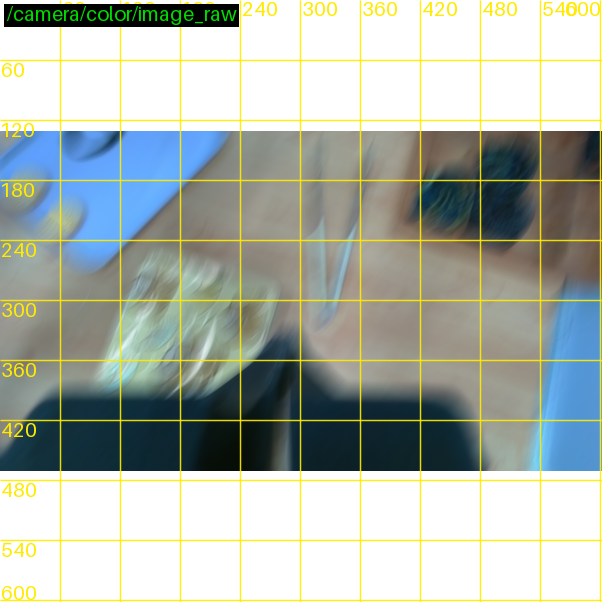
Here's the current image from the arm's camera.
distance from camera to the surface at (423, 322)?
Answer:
481 millimeters.
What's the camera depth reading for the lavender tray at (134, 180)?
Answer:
464 millimeters.
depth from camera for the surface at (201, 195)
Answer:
475 millimeters.
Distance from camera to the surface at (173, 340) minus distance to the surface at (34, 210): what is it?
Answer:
-59 millimeters.
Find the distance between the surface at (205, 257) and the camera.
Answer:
463 millimeters.
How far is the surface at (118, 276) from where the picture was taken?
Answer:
446 millimeters.
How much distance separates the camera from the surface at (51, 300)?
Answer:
433 millimeters.
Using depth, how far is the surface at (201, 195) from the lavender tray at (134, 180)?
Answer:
101 millimeters.
